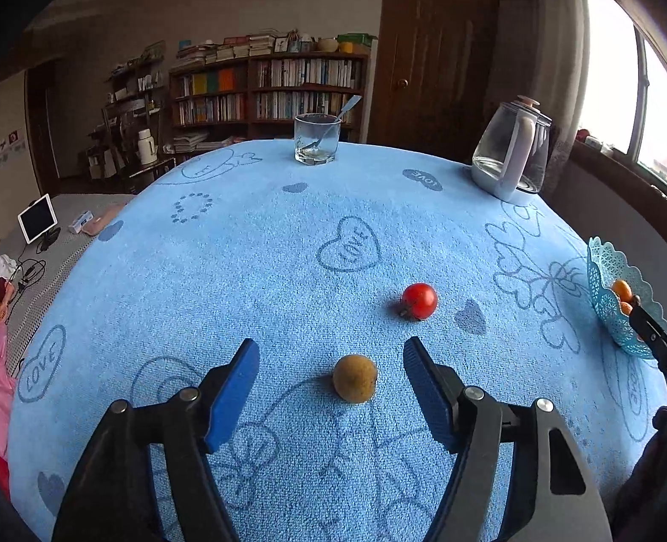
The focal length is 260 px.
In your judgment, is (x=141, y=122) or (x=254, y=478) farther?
(x=141, y=122)

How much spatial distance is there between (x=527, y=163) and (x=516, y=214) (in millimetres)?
115

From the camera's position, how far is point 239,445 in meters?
0.110

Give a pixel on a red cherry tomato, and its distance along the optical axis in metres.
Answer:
(419, 300), 0.178 metres

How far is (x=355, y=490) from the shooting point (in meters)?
0.097

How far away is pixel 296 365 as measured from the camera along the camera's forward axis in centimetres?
15.3

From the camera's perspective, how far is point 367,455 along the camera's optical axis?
0.374 feet

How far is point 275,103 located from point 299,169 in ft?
5.565

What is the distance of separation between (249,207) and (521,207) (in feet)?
1.527

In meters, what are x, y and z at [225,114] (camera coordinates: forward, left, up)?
(1.717, 0.876, 1.281)

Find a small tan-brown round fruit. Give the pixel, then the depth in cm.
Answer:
(354,378), 12.9 cm

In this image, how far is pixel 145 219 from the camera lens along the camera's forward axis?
0.786ft

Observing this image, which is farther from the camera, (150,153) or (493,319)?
(150,153)

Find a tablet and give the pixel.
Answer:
(37, 222)

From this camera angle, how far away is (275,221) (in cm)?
26.2

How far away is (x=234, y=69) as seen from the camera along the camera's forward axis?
145.0cm

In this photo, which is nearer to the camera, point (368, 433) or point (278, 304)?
point (368, 433)

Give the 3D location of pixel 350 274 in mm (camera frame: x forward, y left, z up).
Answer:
(217, -14, -3)

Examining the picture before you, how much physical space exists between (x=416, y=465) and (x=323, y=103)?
1.959 meters

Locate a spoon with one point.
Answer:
(349, 105)

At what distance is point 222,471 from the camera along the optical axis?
0.096 metres
